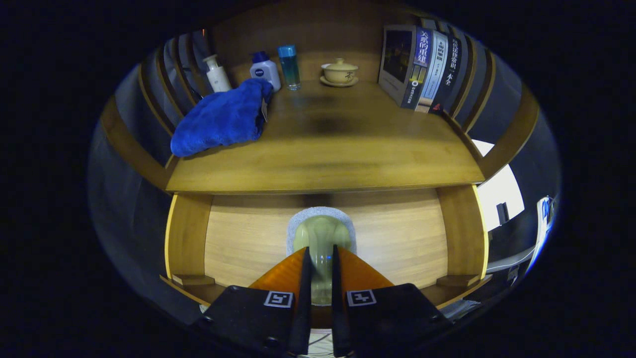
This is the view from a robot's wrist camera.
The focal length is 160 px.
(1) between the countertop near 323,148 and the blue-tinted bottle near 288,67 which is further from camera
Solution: blue-tinted bottle
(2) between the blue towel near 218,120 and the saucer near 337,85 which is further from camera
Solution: saucer
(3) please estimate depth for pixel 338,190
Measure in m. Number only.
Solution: 0.164
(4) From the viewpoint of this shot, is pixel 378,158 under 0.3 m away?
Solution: yes
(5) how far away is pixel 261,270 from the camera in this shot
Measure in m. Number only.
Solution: 0.213
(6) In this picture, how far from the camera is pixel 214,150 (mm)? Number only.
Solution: 211
